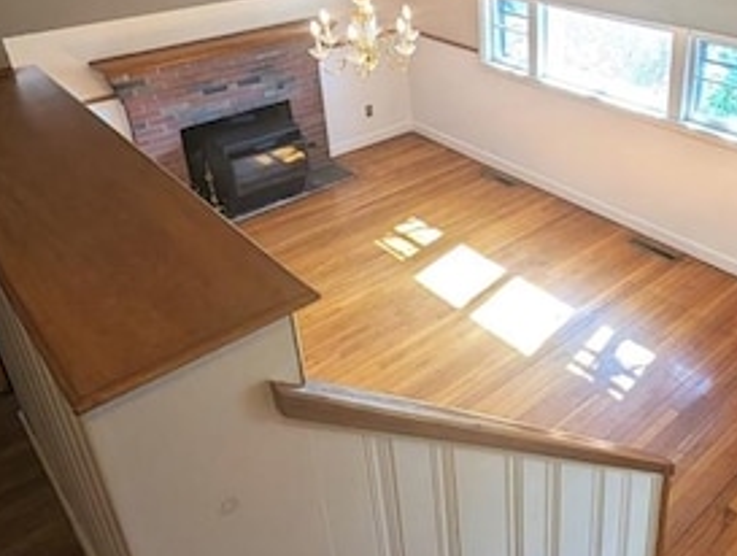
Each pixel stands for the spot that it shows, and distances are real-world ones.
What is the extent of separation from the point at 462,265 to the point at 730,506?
2.22m

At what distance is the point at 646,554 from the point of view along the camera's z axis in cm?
223

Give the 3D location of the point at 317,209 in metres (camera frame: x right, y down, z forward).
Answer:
(-0.33, -0.59, 5.39)

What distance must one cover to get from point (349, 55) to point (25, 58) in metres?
2.22

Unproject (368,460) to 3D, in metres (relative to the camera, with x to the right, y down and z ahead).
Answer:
(0.02, 0.30, 1.24)

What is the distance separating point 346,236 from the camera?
5017 mm

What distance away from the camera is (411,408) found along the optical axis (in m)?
1.21

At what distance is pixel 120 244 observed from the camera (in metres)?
1.29

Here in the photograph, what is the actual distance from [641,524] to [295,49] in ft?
14.6

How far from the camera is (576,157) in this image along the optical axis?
15.6 feet

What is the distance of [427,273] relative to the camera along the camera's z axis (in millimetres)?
4471

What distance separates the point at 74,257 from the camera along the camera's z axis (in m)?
1.28

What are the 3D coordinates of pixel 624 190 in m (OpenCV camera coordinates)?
(1.88, -0.63, 4.47)

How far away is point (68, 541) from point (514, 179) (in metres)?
4.14

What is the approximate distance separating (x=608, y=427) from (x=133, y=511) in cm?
268

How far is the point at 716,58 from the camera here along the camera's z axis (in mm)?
3535

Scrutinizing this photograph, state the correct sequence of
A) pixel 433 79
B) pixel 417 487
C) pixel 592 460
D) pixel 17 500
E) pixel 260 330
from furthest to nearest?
1. pixel 433 79
2. pixel 17 500
3. pixel 592 460
4. pixel 417 487
5. pixel 260 330

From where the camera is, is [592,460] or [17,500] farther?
[17,500]

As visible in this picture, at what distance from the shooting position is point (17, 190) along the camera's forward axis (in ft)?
5.09

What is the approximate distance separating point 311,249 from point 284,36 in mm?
1756

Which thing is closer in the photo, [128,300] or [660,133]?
[128,300]

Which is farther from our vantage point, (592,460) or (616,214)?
(616,214)

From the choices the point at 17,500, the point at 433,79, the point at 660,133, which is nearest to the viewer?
the point at 17,500
